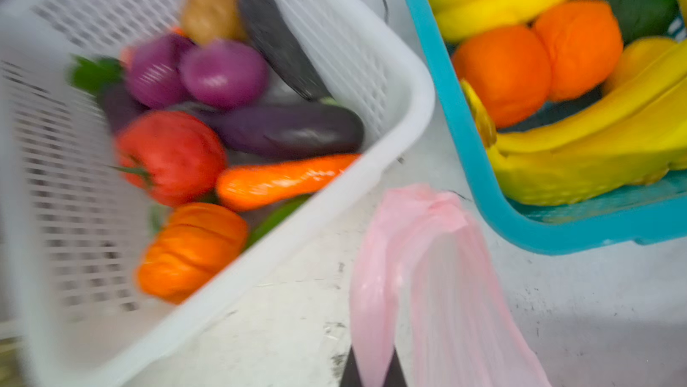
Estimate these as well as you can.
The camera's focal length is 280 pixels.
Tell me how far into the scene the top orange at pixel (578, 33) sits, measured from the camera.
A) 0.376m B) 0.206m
B

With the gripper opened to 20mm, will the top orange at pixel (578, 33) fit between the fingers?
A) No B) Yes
A

